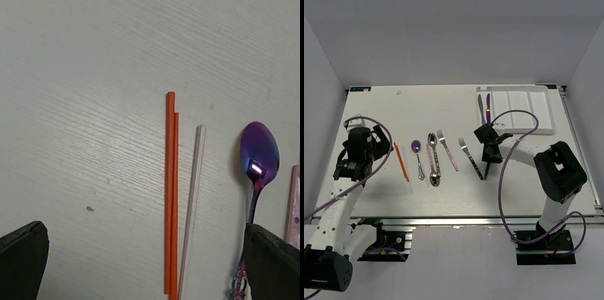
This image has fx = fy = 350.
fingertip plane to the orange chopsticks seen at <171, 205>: 12 cm
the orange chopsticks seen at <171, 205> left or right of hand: right
